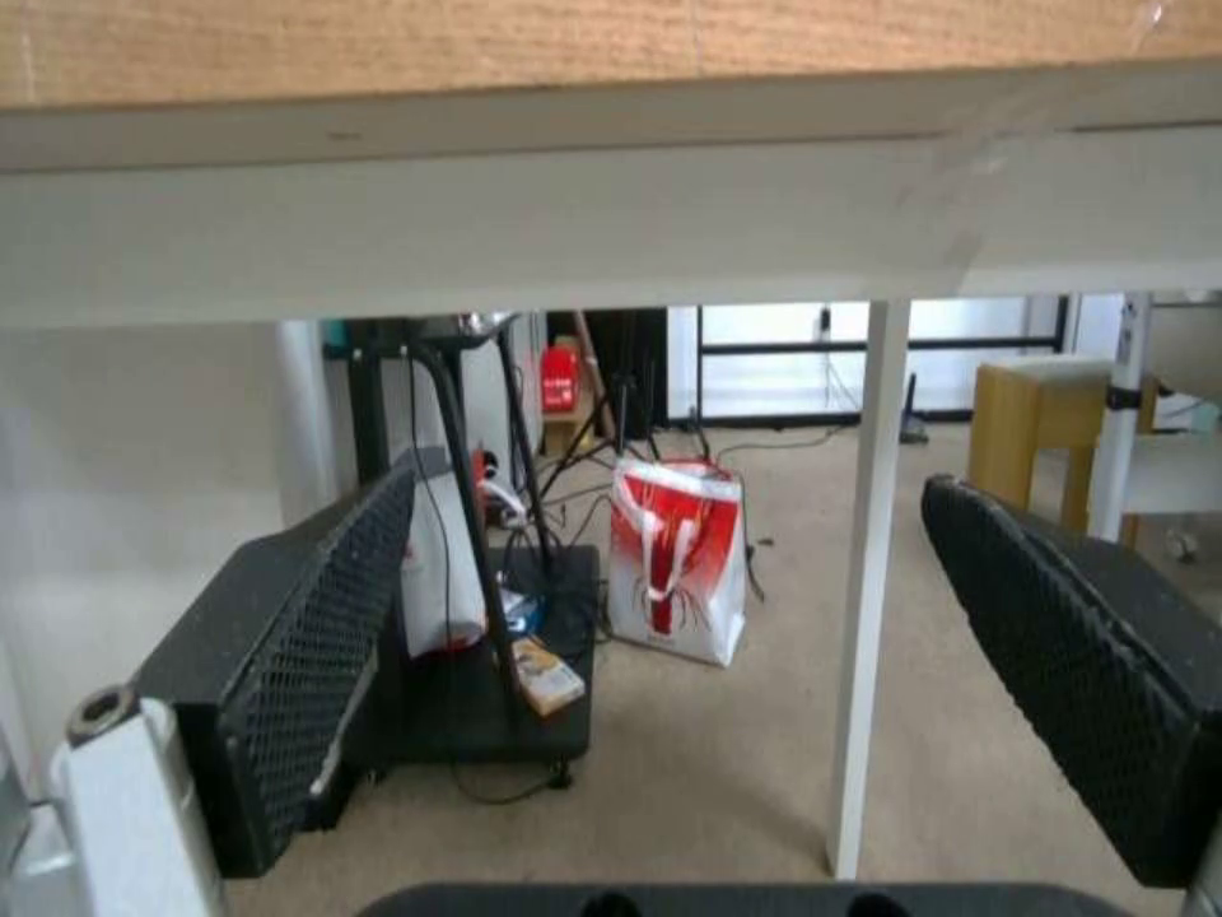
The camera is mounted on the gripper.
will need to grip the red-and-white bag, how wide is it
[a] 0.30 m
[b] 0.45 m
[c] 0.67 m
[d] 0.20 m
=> a
